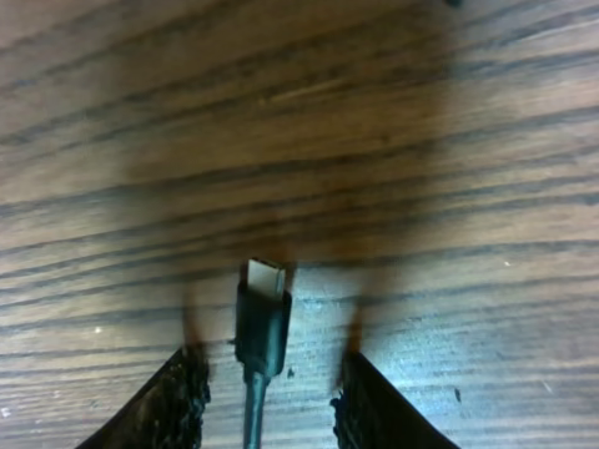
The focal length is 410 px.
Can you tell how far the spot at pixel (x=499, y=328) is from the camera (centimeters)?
That's 9 centimeters.

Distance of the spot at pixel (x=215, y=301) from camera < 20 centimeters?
Yes.

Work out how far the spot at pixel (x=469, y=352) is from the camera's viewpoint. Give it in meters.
Estimated at 0.10 meters.

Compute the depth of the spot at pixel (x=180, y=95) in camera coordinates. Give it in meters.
The depth is 0.07 meters.

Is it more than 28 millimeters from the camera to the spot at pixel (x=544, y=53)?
Yes.

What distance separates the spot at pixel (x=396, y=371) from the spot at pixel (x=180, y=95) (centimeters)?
Best guess: 8 centimeters.

